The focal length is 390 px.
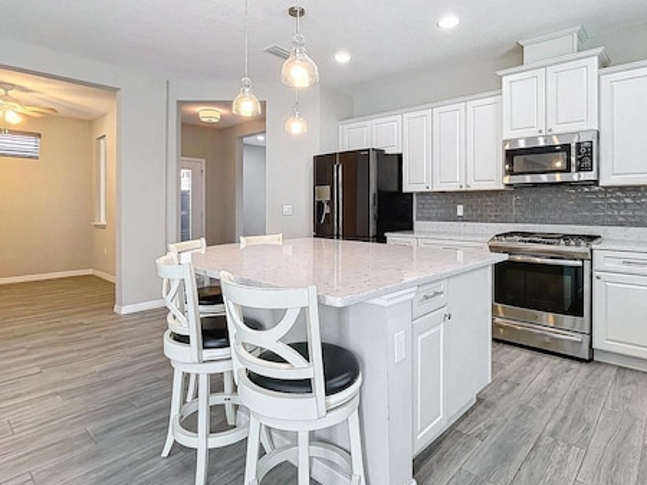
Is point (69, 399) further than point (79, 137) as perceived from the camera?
No

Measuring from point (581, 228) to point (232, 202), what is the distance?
610 centimetres

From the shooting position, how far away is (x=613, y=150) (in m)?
3.03

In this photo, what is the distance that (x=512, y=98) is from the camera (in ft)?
11.4

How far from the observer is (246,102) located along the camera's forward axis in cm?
262

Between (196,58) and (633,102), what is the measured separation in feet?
13.4

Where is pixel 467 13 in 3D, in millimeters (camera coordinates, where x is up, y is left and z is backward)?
(1855, -1172, -2968)

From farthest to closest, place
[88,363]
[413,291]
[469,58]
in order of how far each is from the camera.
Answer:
[469,58] > [88,363] > [413,291]

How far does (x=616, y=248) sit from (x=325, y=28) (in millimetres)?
2923

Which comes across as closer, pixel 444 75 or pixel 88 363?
pixel 88 363

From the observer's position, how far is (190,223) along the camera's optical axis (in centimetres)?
775

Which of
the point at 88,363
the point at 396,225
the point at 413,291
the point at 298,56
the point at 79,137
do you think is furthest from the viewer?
the point at 79,137

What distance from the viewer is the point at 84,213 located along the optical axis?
7183 mm

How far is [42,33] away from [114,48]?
0.57 meters

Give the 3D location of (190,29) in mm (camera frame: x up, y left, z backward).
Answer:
(1888, 1174, -3342)

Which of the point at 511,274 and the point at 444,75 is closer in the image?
the point at 511,274

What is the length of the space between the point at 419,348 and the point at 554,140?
8.37 feet

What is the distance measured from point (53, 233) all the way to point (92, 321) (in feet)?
11.2

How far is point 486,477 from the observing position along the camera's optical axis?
187 cm

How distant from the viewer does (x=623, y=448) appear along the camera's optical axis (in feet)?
6.68

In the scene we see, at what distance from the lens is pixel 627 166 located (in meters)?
2.99

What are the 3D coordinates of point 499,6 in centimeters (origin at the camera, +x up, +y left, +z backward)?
(183, -137, -282)

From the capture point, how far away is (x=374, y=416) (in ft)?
5.30
